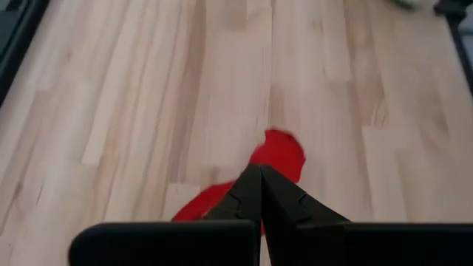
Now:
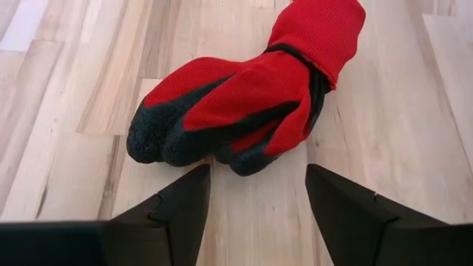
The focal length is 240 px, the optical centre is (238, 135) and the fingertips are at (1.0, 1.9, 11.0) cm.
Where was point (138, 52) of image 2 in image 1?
[165, 167]
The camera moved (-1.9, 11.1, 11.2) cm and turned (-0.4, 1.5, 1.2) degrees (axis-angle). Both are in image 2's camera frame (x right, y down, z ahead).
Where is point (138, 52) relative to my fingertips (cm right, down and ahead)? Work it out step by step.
In image 1: (165, 167)
Lens distortion: small
With the camera's turn undone = (165, 167) rotated by (0.4, -1.5, -1.2) degrees = (159, 167)
Shift in y = 167 - 52 = 115 px
Pixels from centre = 167 - 135 = 32 px
Depth = (focal length * move down - pixels from centre * move ahead) / shift = (240 * 11.1 - 32 * 11.2) / 115 = (2664 - 358.4) / 115 = 2305.6 / 115 = 20.0 cm
Right of the camera = (x - centre x) * depth / focal length = (138 - 238) * 20.0 / 240 = -8.3 cm
Down from the camera = (y - centre y) * depth / focal length = (52 - 135) * 20.0 / 240 = -6.9 cm
Offset = (right, down, depth) - fingertips = (-8.3, -6.9, 20.0) - (1.0, 1.9, 11.0) = (-9.3, -8.8, 9.0) cm
Is that point where the fingertips would close? no
